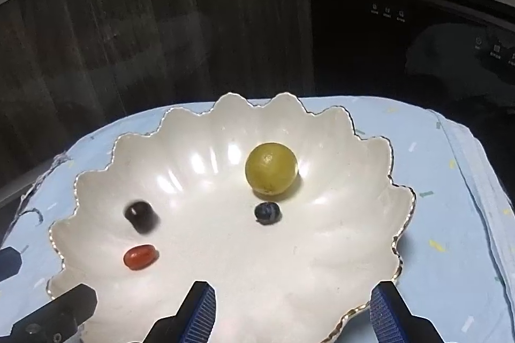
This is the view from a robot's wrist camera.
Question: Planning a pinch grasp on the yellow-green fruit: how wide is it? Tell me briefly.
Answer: My estimate is 1.8 inches.

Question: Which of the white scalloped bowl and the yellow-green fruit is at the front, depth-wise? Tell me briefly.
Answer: The white scalloped bowl is nearer.

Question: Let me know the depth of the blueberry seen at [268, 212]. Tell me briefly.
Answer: 11.2 inches or so.

